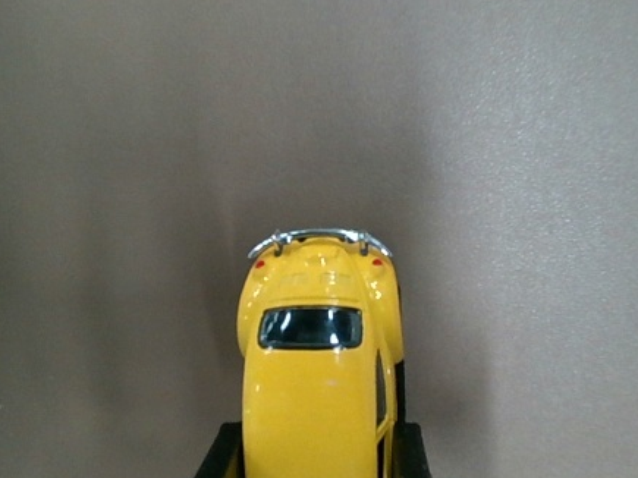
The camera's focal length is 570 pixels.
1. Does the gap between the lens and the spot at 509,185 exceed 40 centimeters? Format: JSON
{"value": false}
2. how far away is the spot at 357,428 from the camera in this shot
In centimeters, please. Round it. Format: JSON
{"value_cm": 14}
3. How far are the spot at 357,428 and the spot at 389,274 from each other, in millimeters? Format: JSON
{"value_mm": 40}
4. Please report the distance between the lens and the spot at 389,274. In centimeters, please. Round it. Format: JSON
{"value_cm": 15}
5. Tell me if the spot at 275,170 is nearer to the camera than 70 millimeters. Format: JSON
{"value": false}
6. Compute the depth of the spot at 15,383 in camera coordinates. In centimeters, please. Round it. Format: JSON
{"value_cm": 19}
